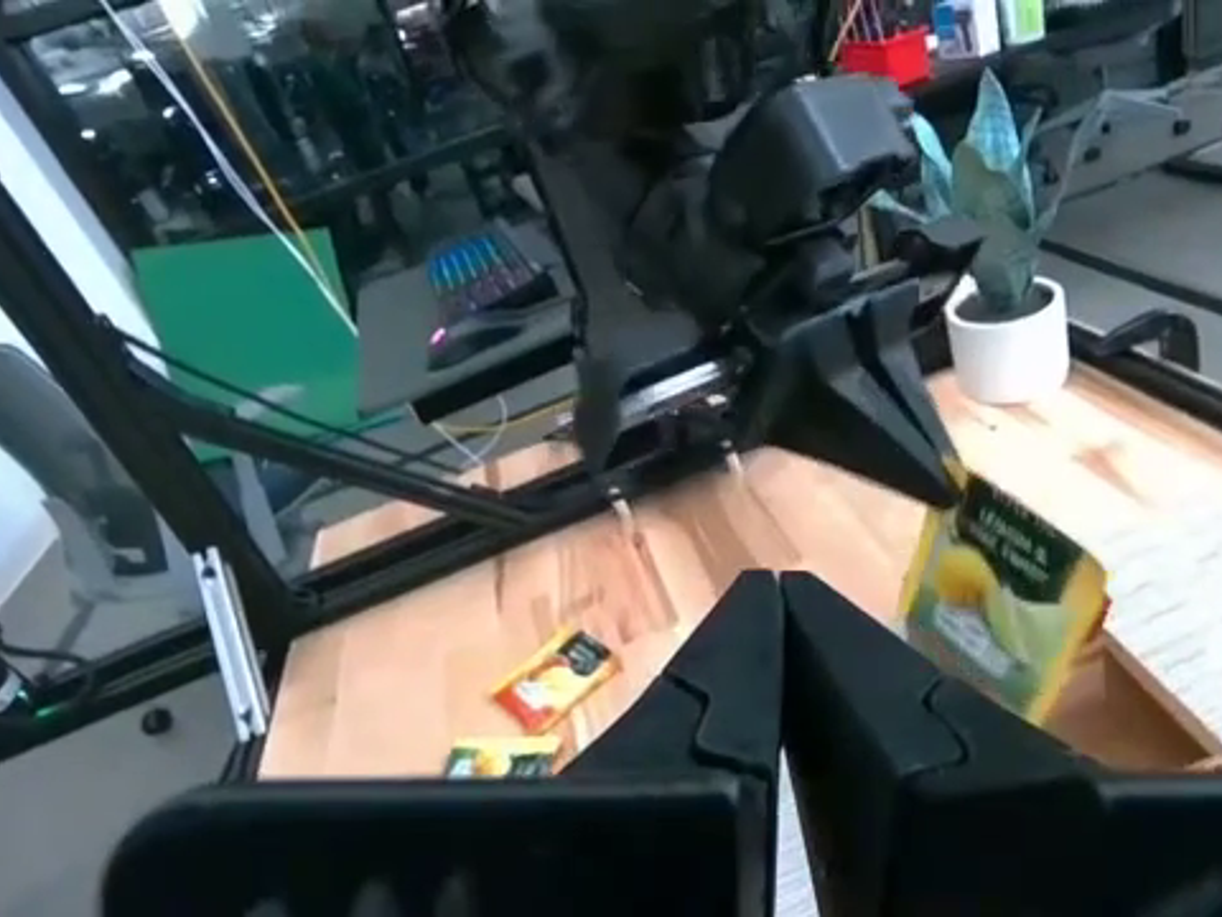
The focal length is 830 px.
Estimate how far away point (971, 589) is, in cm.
27.7
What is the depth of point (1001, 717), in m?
0.067
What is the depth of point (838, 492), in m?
0.660
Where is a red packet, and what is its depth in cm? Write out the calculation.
Location: (574, 663)
Edge pixels: (515, 714), (598, 643)
Size in pixels = sqrt((598 - 515)^2 + (714 - 643)^2) = 109 px
Physical size ≈ 7.3 cm
Distance = focal length * physical size / size in pixels = 830 * 7.3 / 109 = 55.6 cm
